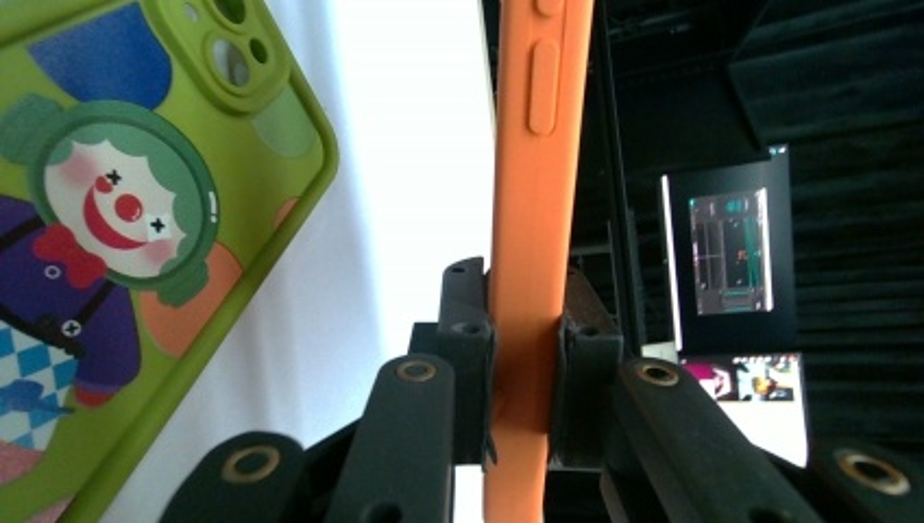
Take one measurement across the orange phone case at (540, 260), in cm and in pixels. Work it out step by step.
Real size ~ 1.2 cm
Edge pixels: (494, 259), (568, 262)
Apparent size = sqrt((568 - 494)**2 + (262 - 259)**2) = 74 px
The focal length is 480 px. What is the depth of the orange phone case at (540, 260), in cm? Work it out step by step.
Distance = focal length * real size / apparent size = 480 * 1.2 / 74 = 7.8 cm
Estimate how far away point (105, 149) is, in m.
0.10
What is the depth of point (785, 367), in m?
1.41
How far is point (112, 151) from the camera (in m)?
0.10
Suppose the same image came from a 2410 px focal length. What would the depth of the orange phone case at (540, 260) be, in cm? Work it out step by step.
Distance = focal length * real size / apparent size = 2410 * 1.2 / 74 = 39.1 cm
